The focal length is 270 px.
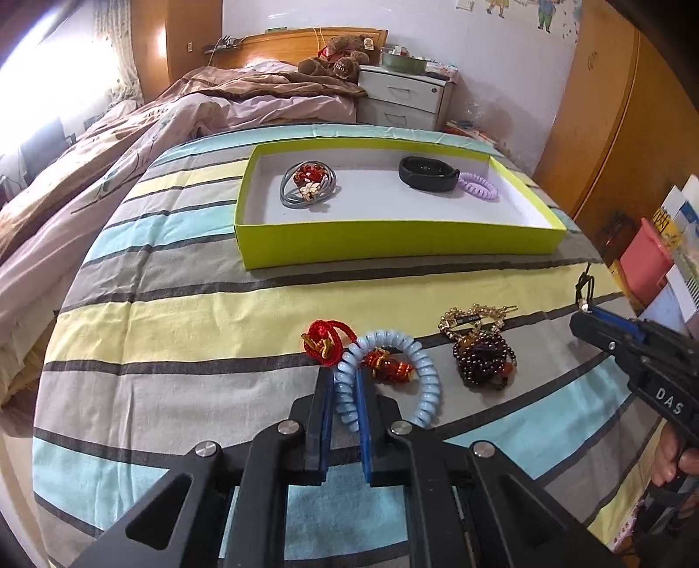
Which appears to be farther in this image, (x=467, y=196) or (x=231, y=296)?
(x=467, y=196)

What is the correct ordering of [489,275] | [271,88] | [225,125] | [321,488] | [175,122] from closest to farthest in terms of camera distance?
1. [321,488]
2. [489,275]
3. [175,122]
4. [225,125]
5. [271,88]

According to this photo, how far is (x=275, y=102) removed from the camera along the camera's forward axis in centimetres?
70.6

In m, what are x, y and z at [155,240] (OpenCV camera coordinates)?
(-0.157, -0.054, 0.175)

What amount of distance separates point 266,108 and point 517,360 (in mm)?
955

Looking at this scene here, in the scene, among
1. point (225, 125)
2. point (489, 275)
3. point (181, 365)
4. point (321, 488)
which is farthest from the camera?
point (225, 125)

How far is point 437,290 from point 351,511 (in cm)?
13.8

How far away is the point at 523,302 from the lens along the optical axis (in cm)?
16.9

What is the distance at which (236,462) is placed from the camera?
6.5 cm

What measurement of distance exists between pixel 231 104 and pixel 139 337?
867 millimetres

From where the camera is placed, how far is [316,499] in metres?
0.092

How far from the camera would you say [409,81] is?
2.716 ft

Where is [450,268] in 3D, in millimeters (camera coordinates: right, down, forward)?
(74, -26, 181)

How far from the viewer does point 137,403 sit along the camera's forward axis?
0.342ft

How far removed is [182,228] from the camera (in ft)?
0.612

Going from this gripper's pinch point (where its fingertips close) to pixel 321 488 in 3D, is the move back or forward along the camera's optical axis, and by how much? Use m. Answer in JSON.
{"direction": "back", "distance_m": 0.035}

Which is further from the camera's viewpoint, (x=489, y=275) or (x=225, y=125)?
(x=225, y=125)

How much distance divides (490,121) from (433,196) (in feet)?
4.832

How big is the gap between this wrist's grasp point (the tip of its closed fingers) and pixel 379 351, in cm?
2.1

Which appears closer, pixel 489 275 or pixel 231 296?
pixel 231 296

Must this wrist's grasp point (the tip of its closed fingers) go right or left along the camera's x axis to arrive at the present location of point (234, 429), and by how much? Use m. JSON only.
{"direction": "left", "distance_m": 0.052}

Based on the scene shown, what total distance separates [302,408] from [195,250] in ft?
0.480

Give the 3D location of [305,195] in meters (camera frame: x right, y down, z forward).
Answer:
(-0.033, -0.087, 0.196)

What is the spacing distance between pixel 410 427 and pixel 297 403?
0.043 metres

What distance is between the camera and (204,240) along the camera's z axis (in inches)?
7.01

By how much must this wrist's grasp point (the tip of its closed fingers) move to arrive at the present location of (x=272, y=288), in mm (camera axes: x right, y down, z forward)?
(-44, -45, 27)

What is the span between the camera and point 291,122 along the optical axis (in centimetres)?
77.9
